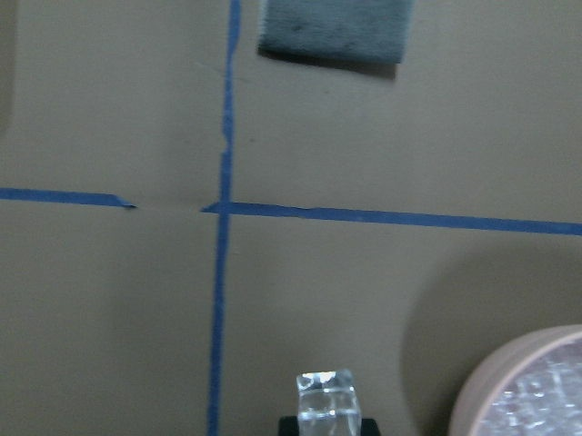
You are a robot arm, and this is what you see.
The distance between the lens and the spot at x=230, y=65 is 35 cm.
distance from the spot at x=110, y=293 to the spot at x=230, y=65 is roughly 22 cm
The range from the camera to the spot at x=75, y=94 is 35 cm.
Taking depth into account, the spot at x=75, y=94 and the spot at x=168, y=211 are 13 cm apart.
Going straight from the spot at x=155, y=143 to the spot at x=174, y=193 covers 5 cm.
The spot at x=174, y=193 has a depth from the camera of 35 cm.
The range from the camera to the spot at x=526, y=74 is 35 cm.
